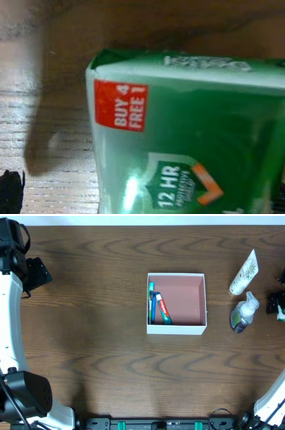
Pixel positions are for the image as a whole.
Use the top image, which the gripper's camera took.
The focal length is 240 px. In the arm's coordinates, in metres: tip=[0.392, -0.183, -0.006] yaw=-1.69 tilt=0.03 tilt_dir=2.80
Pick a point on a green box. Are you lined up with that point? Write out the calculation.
Green box: at (198, 159)
Where the gripper would land: (137, 181)
Gap right in the image: about 0.015 m
Gap up in the image: about 0.036 m
Image right, in the arm's axes = (cos(yaw), sin(yaw)) = (cos(-1.69), sin(-1.69)) = (-0.119, -0.993)
Image up, in the arm's axes = (-sin(yaw), cos(yaw)) = (0.993, -0.119)
Move = gap right * image right + gap up * image up = 0.015 * (-0.119, -0.993) + 0.036 * (0.993, -0.119) = (0.034, -0.019) m
New position = tip + move = (0.392, -0.183) + (0.034, -0.019) = (0.426, -0.202) m
Distance to move = sqrt(0.034^2 + (-0.019)^2) = 0.039 m
Lined up (within 0.02 m)? 0.039 >= 0.02, so no
